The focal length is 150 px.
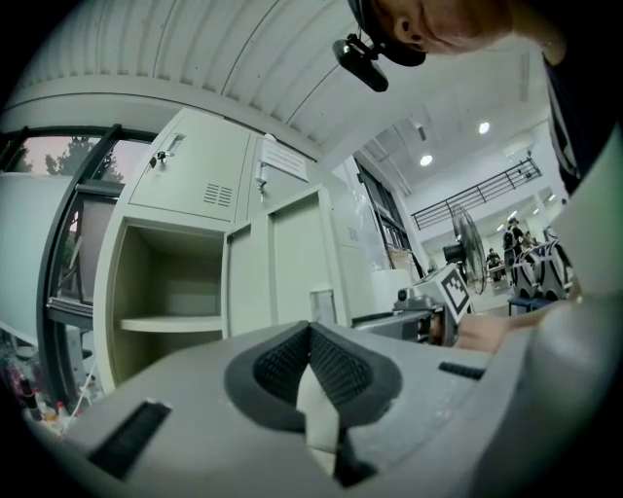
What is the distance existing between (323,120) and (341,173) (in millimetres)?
825

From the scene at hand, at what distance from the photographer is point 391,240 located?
3.34 meters

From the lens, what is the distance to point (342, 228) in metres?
0.64

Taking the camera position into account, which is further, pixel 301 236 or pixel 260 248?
pixel 260 248

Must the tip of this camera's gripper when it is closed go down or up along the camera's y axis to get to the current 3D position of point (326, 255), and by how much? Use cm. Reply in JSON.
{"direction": "up", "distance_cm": 4.5}

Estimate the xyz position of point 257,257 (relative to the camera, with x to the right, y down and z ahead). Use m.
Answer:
(-0.093, 0.015, 0.246)

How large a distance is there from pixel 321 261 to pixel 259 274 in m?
0.11

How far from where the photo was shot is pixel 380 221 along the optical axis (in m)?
2.99

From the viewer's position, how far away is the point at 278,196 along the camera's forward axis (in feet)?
1.51

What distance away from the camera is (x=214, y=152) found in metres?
0.35

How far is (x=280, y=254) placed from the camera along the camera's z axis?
236mm

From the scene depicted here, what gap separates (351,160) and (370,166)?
1.97 meters

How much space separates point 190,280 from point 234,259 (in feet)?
1.42

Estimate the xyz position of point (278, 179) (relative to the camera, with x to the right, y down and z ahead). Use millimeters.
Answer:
(-114, -248, 487)

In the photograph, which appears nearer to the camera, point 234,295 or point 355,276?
point 234,295

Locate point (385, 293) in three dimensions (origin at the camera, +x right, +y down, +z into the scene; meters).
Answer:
(0.365, 0.216, 0.653)

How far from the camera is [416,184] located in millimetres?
4888

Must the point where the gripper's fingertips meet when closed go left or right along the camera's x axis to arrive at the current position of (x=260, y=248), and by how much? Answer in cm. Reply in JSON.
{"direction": "left", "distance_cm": 9.5}

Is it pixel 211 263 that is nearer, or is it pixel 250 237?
pixel 250 237

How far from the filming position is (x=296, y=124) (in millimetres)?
1289

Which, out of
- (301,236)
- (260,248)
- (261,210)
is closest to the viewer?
(301,236)

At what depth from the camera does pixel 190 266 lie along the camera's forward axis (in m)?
0.54

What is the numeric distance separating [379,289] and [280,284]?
607mm

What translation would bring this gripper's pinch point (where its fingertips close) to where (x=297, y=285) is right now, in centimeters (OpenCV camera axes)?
(-2.7, -0.1, 9.7)

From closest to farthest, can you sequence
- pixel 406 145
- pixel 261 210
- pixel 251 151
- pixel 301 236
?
pixel 301 236
pixel 261 210
pixel 251 151
pixel 406 145

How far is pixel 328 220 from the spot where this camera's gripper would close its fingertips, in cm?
13.0

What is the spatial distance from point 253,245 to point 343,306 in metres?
0.18
